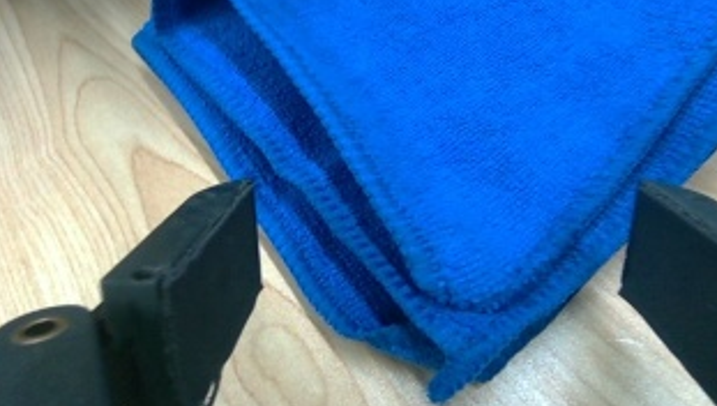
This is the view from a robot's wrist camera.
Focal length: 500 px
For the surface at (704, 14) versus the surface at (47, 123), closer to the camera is the surface at (704, 14).
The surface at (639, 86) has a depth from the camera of 124 mm.
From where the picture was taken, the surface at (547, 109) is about 131 mm away.
